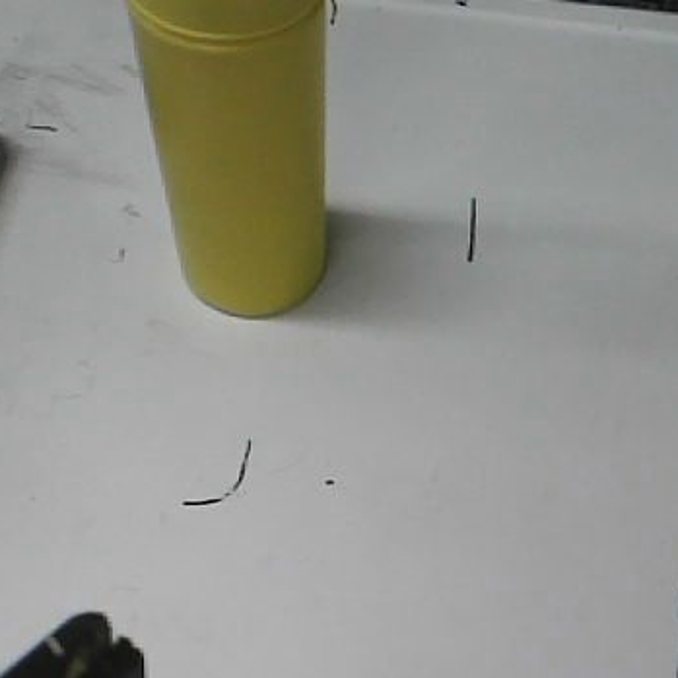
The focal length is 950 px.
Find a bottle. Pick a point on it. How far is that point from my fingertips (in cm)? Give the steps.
Where the fingertips would meet: at (411, 675), depth ≈ 11.7 cm
Bottle: at (230, 37), depth ≈ 28.3 cm
Ahead = object depth - fingertip depth = 28.3 - 11.7 = 16.6 cm
Right of the fingertips ≈ -4.9 cm
Down from the fingertips ≈ -14.2 cm
Total distance = √(ahead² + right² + down²) = √(16.6² + (-4.9)² + (-14.2)²) = 22.4 cm
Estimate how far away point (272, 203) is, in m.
0.351
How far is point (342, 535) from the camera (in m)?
0.364
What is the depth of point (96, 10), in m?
0.500
